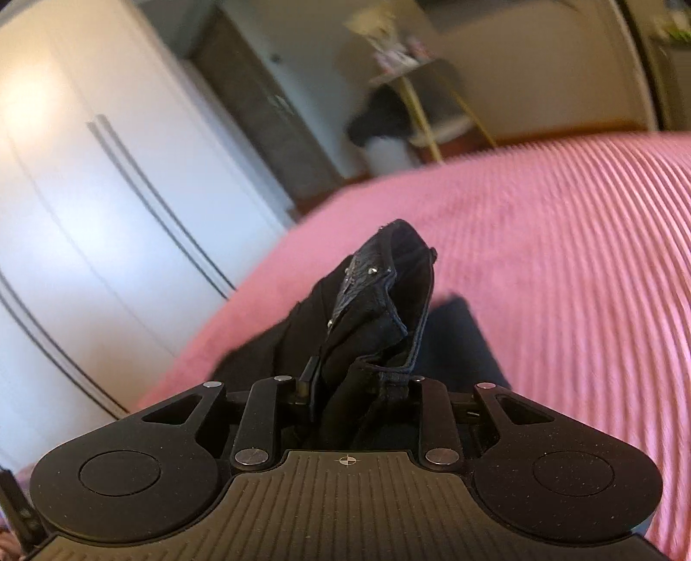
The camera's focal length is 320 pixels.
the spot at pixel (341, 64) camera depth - 1.887 m
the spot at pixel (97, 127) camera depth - 0.965 m
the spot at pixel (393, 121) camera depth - 1.746 m
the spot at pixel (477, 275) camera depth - 0.328 m
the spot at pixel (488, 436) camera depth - 0.064 m
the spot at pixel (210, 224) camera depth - 1.405 m
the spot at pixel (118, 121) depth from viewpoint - 1.030 m
